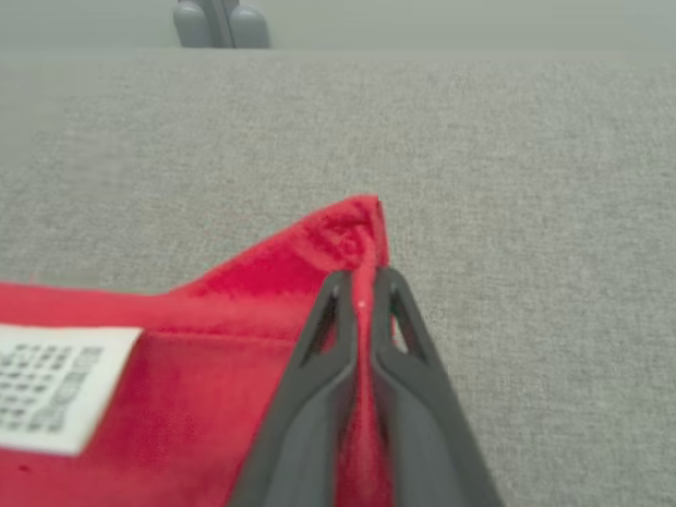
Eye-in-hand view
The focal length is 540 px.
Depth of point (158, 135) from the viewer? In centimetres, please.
26.7 cm.
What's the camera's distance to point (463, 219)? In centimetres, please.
22.3 cm.
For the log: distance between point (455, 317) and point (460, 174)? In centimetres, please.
7.4 cm.
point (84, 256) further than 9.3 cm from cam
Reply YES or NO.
YES.
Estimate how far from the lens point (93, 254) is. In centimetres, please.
22.0 cm.
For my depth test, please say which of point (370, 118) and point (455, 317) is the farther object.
Point (370, 118).
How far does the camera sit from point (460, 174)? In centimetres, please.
23.9 cm.
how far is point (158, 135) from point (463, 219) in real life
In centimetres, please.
15.5 cm.
